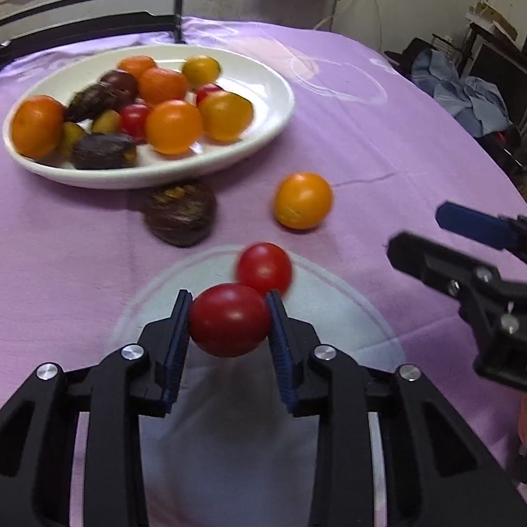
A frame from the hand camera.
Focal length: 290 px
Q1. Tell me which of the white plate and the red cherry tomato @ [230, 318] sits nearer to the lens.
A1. The red cherry tomato.

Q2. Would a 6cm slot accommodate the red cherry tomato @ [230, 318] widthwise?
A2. Yes.

